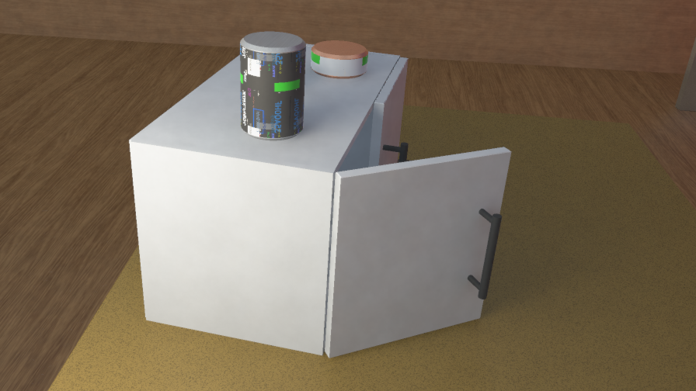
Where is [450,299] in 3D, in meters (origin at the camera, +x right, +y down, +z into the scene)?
(0.131, 0.133, 0.904)

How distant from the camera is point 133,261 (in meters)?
1.019

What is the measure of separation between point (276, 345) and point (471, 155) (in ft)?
1.098

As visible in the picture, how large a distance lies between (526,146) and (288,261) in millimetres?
827

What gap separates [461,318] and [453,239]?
0.135m

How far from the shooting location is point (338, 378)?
0.831 m

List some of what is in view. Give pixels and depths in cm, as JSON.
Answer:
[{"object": "can", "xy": [272, 84], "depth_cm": 77.8}]

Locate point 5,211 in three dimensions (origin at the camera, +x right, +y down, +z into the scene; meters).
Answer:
(-1.234, 0.057, 2.535)

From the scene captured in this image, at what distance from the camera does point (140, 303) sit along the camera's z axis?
0.934 metres

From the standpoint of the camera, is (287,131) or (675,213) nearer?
(287,131)

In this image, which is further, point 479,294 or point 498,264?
point 498,264

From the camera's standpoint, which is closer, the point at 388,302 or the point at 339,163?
the point at 339,163

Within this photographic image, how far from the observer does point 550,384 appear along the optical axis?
2.775 ft

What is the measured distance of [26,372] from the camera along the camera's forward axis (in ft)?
6.000

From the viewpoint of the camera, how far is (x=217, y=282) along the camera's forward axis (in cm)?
85.0

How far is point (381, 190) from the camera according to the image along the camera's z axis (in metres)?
0.774

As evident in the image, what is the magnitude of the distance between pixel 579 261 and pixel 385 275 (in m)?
0.408

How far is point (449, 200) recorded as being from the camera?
82.4 centimetres
